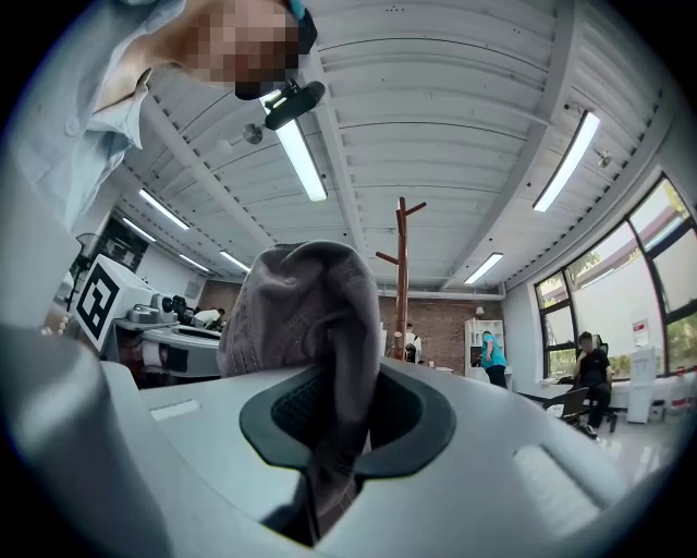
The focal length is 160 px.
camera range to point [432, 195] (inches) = 69.7
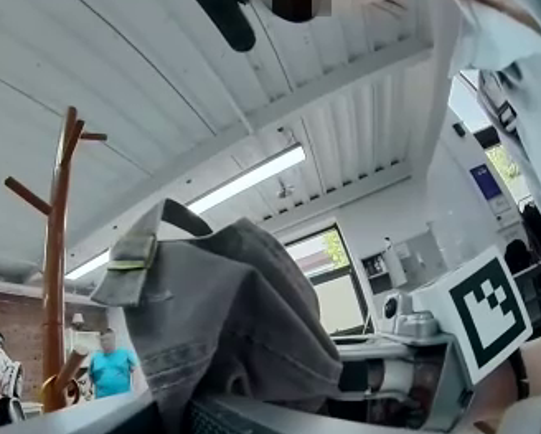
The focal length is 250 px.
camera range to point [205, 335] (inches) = 3.5
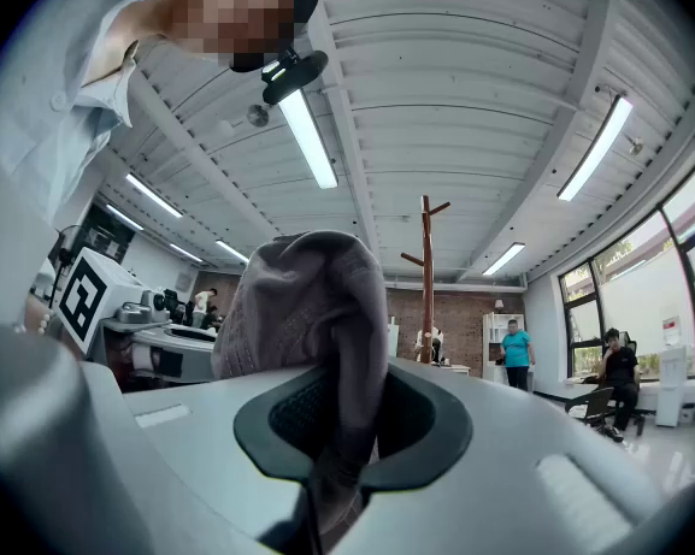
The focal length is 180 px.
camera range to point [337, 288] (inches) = 3.9
